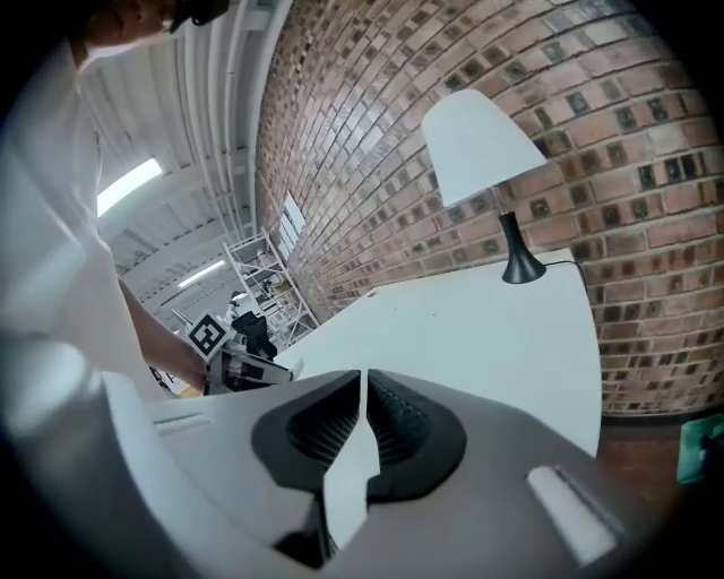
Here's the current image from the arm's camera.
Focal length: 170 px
Q: the depth at the white-shaded lamp at pixel 484,149? Answer in cm.
A: 17.8
Q: Distance from camera to pixel 276,150: does it exceed 60cm? True or false?
A: True.
Q: How far back from the lens is pixel 423,140? Answer in cm.
A: 37.9
Q: Guess how far pixel 424,305 is from the lens. Answer in cm.
A: 42.4
